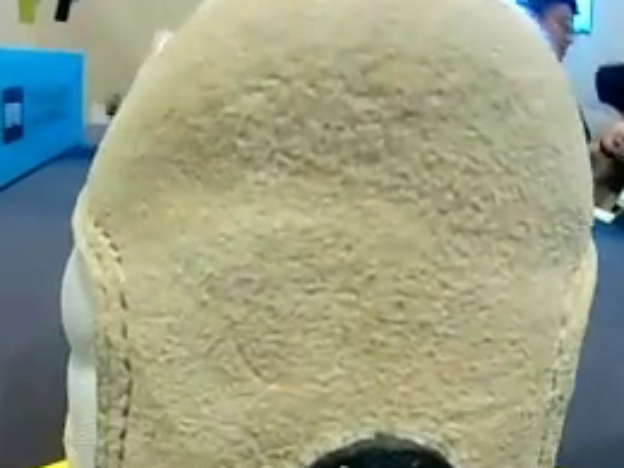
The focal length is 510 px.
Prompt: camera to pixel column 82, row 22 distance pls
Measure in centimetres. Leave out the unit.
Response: 229.5

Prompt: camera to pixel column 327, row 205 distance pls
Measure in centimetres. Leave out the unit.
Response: 5.1

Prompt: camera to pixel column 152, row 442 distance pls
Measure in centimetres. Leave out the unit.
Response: 5.1

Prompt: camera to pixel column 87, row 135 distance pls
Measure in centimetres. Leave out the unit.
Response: 78.1

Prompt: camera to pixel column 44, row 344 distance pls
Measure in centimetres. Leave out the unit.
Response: 19.1

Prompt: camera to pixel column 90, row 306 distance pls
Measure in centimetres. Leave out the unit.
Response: 5.2

